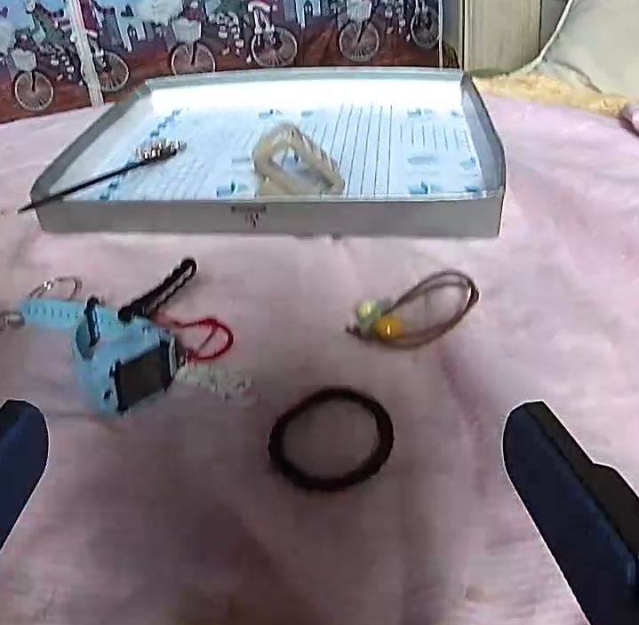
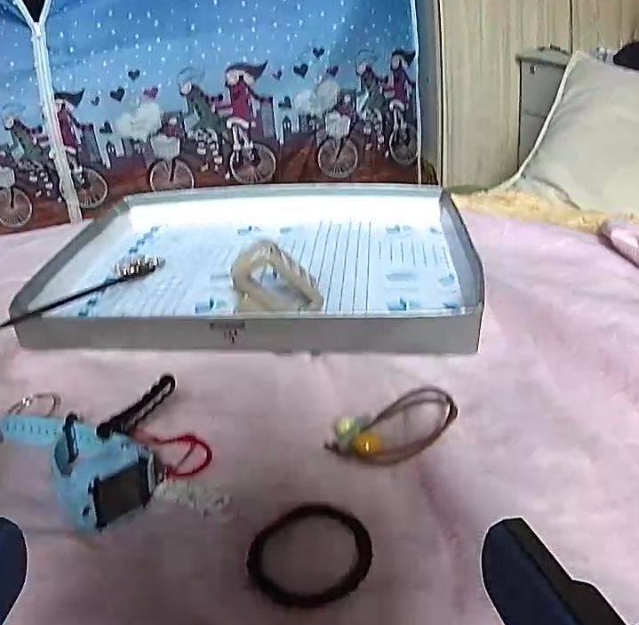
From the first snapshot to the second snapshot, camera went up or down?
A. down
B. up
B.
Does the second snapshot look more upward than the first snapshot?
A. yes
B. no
A.
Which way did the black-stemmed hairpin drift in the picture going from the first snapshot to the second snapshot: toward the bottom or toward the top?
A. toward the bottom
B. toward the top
A.
